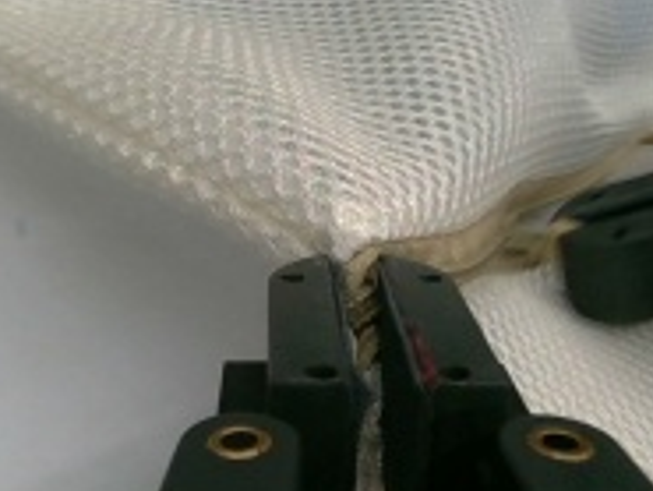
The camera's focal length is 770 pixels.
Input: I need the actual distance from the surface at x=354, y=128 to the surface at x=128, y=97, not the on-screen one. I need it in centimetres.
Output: 4 cm.
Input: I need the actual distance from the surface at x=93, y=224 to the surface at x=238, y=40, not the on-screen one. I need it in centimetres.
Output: 7 cm.
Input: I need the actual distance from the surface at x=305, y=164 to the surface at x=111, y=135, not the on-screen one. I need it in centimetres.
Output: 4 cm.
